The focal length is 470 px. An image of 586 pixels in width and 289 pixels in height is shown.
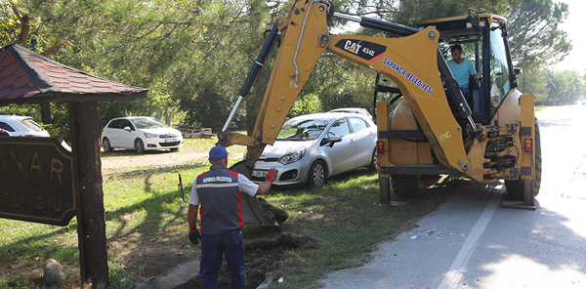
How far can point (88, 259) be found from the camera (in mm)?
4934

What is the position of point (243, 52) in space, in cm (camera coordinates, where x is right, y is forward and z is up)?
(-115, 1084, 215)

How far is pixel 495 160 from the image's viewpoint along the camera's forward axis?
309 inches

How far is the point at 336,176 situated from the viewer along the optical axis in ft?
39.7

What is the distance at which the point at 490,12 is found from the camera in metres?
10.2

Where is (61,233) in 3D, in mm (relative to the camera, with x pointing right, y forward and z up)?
(-3586, 7207, -1381)

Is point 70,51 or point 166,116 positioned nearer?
point 70,51

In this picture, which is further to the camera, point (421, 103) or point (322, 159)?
point (322, 159)

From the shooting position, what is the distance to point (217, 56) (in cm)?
1092

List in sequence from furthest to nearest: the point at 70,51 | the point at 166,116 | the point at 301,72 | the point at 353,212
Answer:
the point at 166,116 > the point at 70,51 > the point at 353,212 > the point at 301,72

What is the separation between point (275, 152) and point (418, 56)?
4239mm

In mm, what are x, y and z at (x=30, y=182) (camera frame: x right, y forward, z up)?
(-2911, 5176, -417)

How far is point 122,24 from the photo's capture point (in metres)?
10.2

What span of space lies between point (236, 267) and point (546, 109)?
64480mm

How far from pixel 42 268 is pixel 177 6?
6.79 m

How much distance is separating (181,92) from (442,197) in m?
7.14

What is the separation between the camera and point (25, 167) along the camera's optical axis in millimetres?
5176

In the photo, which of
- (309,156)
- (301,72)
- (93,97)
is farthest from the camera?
(309,156)

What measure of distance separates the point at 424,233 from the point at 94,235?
4349mm

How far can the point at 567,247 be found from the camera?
19.4 ft

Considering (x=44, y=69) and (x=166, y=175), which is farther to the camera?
(x=166, y=175)

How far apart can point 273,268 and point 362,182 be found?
5967mm

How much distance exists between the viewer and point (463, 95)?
795cm
